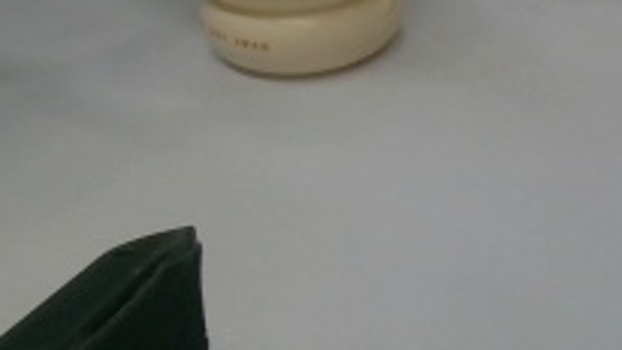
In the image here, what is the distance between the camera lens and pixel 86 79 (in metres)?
0.354

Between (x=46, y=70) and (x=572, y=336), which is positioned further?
(x=46, y=70)

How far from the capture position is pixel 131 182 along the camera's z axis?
0.903 ft

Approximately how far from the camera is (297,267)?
0.732 feet

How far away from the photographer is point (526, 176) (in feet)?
0.803

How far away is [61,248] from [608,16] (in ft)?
0.962

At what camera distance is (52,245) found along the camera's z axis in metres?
0.250

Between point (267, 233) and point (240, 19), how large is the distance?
0.122 meters

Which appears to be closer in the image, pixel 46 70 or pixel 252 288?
pixel 252 288

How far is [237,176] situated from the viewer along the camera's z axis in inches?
10.62

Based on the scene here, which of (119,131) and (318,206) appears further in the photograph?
(119,131)

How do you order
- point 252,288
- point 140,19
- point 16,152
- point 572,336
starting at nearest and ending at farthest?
point 572,336
point 252,288
point 16,152
point 140,19

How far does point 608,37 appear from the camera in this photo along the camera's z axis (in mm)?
329

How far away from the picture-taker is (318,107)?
30.5cm

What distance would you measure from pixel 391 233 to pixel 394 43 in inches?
5.95

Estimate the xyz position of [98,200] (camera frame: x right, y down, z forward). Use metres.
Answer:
(-0.080, 0.011, 0.268)

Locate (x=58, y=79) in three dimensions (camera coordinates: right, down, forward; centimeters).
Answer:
(-12.4, -4.7, 35.7)

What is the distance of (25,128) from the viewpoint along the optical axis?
32.1 centimetres

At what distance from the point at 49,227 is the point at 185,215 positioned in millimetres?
50

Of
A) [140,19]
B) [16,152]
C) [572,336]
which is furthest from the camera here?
[140,19]

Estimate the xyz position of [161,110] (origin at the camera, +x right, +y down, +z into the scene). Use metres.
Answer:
(-0.067, -0.029, 0.320)

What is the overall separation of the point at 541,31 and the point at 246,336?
0.774ft

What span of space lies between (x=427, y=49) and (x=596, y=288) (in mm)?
178
